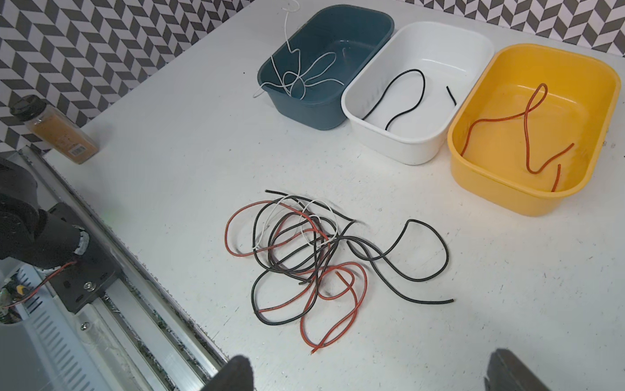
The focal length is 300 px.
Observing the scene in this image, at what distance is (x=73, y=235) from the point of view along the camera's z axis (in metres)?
0.466

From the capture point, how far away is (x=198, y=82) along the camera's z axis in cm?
71.0

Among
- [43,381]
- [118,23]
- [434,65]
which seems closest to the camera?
[43,381]

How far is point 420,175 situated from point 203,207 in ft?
1.146

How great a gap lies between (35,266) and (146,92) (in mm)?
411

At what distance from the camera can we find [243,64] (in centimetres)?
71.3

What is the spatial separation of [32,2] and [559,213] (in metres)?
0.908

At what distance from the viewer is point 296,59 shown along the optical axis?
602mm

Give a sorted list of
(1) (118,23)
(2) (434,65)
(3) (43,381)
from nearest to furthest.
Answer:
(3) (43,381)
(2) (434,65)
(1) (118,23)

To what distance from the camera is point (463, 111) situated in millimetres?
389

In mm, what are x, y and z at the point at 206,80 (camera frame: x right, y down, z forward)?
(-226, -238, 708)

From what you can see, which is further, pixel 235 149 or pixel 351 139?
pixel 235 149

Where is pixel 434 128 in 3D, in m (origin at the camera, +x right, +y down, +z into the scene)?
(0.208, -0.106, 0.476)

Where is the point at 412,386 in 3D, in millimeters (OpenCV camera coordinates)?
(103, 182, 289)

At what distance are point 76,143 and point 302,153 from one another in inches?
15.54

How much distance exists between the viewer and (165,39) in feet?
2.508

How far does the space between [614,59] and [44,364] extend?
947 mm

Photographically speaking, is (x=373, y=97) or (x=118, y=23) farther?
(x=118, y=23)

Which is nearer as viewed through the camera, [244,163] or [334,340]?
[334,340]

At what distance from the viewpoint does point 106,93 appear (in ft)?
2.392

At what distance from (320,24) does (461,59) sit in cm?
28.9

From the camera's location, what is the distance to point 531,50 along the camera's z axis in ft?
1.379

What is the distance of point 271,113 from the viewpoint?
1.955 ft
